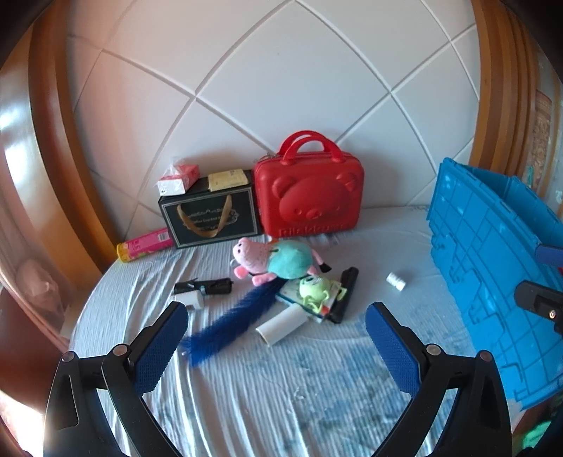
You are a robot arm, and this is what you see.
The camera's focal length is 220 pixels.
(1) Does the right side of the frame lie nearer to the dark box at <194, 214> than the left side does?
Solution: no
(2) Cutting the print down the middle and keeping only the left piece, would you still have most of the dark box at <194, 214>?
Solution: yes
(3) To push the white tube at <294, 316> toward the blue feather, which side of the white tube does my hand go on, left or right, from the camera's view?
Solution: right
